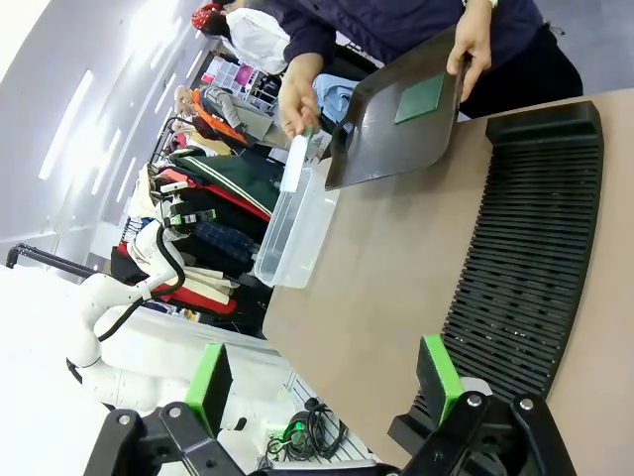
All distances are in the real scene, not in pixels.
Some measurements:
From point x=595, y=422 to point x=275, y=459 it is 916 millimeters.
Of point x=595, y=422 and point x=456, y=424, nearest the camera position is point x=456, y=424.
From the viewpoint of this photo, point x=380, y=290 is 660 millimeters away.
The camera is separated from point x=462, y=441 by 86 millimeters.
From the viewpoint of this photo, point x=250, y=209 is 2043 millimeters away.
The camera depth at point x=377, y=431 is 525 millimeters.
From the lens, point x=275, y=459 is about 925 millimeters away.
